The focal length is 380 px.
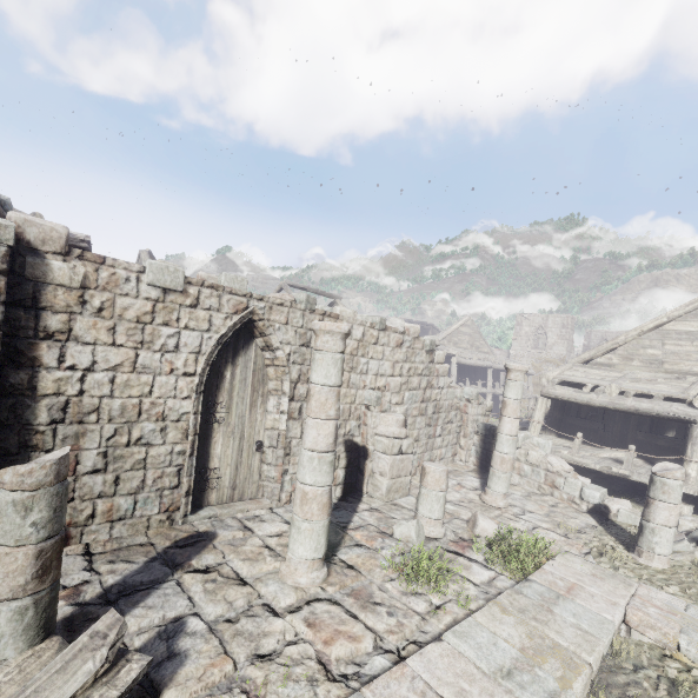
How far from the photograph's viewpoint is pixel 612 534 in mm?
9570

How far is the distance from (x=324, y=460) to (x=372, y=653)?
239 cm

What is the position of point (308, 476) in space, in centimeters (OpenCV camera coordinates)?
(-61, 193, 562)

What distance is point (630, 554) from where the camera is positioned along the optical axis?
838 centimetres

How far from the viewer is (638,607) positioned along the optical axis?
5929 mm

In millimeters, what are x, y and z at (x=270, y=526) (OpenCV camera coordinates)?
(-1548, 3487, 7247)

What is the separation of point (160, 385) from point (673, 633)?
8782 millimetres

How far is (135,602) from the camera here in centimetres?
478

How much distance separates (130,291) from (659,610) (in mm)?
9870

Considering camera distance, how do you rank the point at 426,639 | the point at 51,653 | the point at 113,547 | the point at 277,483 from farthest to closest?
1. the point at 277,483
2. the point at 113,547
3. the point at 426,639
4. the point at 51,653

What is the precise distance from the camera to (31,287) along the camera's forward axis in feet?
17.0

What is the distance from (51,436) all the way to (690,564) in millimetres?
12461

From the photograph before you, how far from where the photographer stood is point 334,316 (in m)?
9.17

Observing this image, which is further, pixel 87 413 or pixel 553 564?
pixel 553 564

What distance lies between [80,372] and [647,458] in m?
17.3

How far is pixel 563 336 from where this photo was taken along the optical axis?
43.2 meters

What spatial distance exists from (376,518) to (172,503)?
4.37 metres

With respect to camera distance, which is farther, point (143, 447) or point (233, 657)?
point (143, 447)

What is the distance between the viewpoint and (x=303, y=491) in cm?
563

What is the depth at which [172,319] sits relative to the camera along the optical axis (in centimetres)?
652

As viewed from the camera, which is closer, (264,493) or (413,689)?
(413,689)

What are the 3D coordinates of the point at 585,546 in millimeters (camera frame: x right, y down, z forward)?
(5408, 4547, 8661)

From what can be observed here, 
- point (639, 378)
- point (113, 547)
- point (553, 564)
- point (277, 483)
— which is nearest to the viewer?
point (113, 547)
